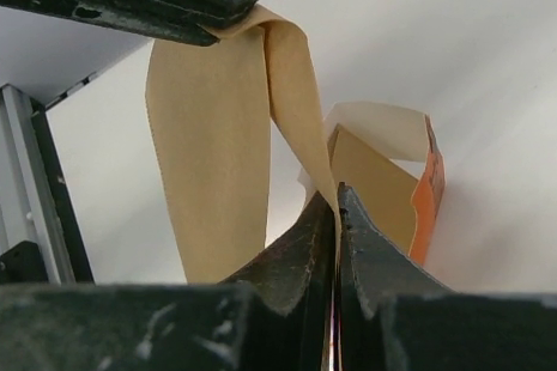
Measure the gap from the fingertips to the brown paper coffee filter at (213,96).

5.7 cm

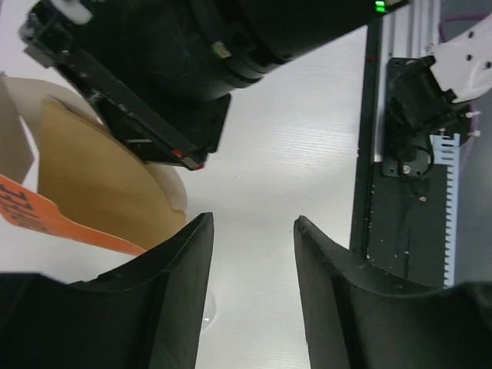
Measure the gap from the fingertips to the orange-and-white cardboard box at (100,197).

13.1 cm

